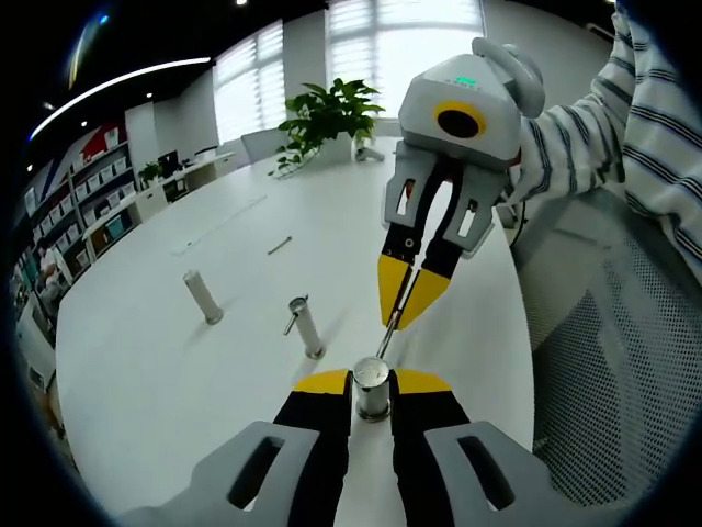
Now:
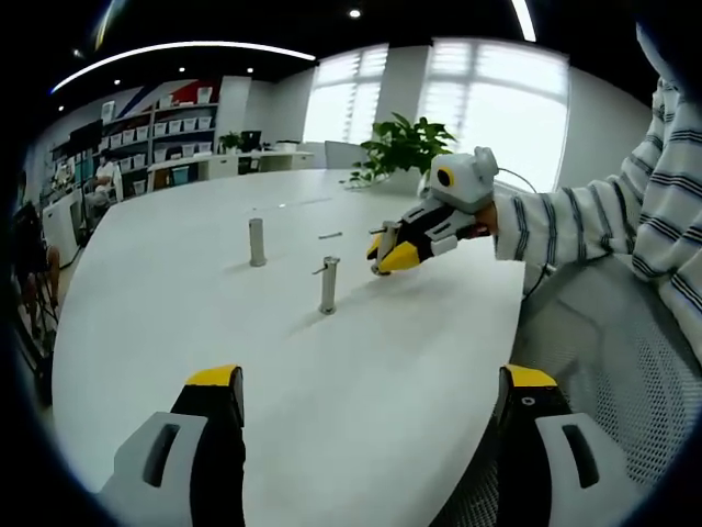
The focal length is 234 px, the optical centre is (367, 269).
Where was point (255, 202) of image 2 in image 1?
[190, 233]
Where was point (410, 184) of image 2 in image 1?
[343, 151]
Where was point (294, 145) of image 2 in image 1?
[213, 151]
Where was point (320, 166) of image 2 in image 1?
[244, 163]
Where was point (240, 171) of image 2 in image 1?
[169, 199]
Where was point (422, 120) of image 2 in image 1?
[337, 81]
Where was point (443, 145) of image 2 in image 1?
[366, 101]
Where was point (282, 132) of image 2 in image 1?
[197, 143]
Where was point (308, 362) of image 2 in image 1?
hidden
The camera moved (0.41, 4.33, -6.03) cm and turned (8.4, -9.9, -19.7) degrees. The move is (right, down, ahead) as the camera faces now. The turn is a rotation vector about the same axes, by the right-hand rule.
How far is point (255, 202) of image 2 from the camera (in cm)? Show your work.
Same point in image 1: (190, 233)
Lens distortion: too large to triangulate
Depth by eye: about 56.2 cm
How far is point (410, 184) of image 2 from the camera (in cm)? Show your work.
Same point in image 1: (343, 151)
Lens distortion: too large to triangulate
Depth by eye: about 95.1 cm
